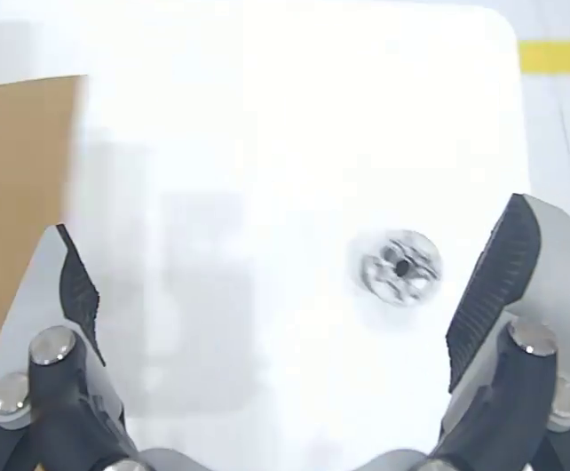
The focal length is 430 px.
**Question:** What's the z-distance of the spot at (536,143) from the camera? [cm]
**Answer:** Approximately 101.8 centimeters.

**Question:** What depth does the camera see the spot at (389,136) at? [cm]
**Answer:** 38.8 centimeters from the camera.

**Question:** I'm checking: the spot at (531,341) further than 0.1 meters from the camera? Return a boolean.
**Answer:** False

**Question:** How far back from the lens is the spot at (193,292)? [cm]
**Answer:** Roughly 37.3 centimeters from the viewpoint.

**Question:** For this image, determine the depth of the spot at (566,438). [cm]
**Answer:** It's about 8.0 centimeters away.

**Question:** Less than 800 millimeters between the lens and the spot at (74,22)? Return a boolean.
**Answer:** True

